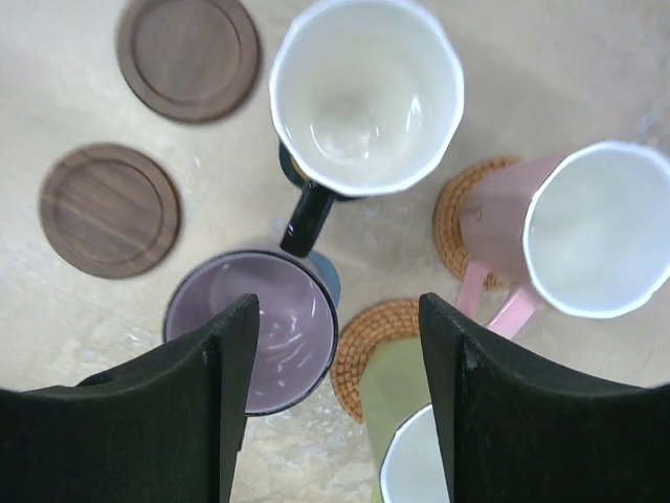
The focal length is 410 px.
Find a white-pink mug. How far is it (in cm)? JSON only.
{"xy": [573, 227], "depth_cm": 26.0}
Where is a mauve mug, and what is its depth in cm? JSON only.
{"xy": [298, 316], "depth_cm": 28.8}
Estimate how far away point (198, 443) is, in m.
0.086
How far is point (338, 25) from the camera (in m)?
0.178
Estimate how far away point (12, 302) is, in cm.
28.0
